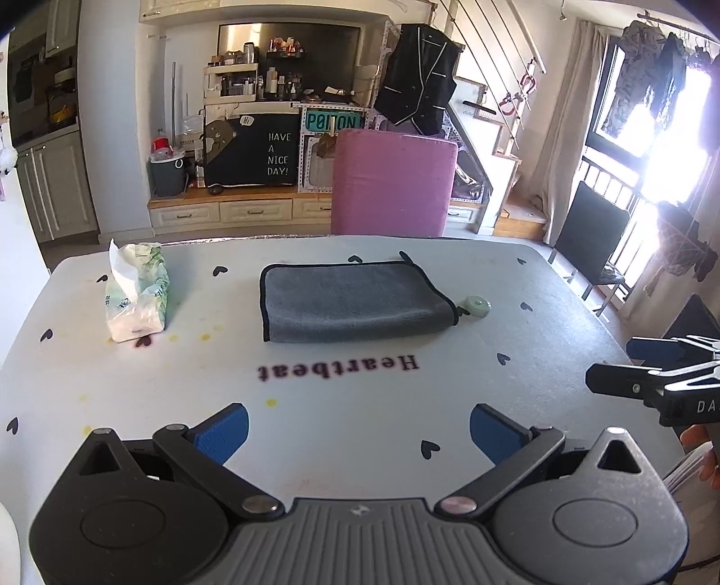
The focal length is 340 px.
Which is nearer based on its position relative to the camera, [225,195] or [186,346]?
[186,346]

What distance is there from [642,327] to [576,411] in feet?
7.39

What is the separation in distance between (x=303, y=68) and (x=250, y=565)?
7.670 feet

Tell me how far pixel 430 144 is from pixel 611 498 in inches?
80.66

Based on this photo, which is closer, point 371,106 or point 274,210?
point 371,106

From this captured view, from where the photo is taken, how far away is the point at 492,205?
7.692 feet

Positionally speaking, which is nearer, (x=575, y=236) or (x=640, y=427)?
(x=640, y=427)

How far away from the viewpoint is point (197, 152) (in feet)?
5.91

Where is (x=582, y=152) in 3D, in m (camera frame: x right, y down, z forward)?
(1.893, -1.484, 2.088)

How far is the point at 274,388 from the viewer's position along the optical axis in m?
0.41

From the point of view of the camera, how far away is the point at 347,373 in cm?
44.0

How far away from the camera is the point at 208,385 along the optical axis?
391 millimetres

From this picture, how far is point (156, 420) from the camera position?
34.1 cm

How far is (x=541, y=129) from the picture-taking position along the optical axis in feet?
7.51

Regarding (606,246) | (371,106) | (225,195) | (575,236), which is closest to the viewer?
(606,246)

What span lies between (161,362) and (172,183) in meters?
1.93

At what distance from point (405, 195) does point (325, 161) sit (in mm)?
535

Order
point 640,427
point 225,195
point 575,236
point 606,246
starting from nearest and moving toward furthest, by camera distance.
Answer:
point 640,427 < point 606,246 < point 575,236 < point 225,195

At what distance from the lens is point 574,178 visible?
2.23 metres

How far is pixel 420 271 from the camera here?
610 millimetres

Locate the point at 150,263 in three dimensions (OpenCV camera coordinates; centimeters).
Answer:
(-33.0, -10.1, 45.1)

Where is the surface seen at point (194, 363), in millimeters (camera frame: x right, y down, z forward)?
(-220, 48, 411)

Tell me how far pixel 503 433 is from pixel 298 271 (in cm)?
50.1
